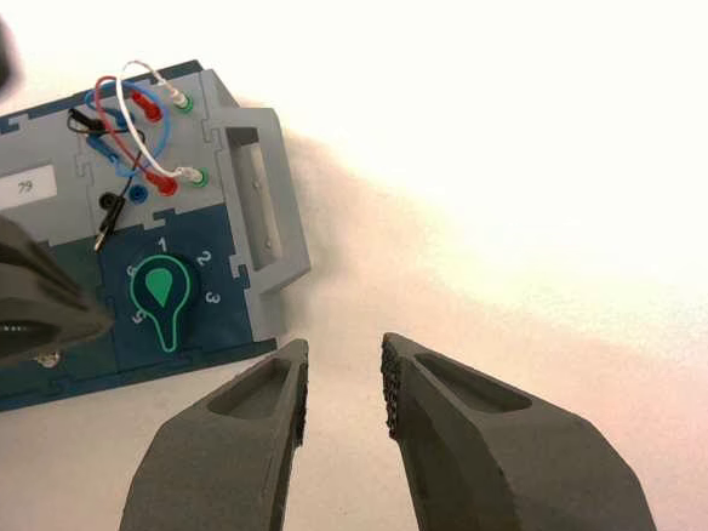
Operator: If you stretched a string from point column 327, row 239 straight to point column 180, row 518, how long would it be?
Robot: About 370 millimetres, straight-line.
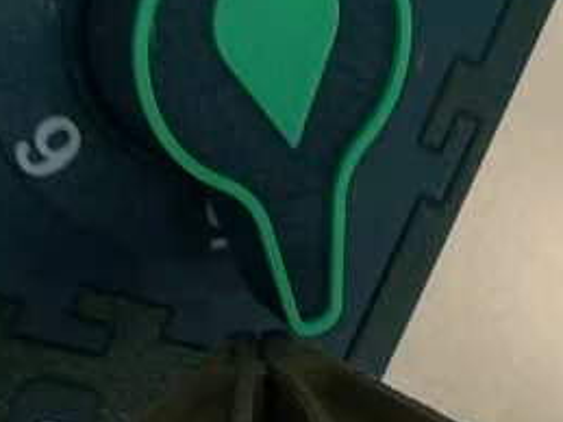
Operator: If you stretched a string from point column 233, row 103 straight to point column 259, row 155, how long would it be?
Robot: About 9 millimetres, straight-line.
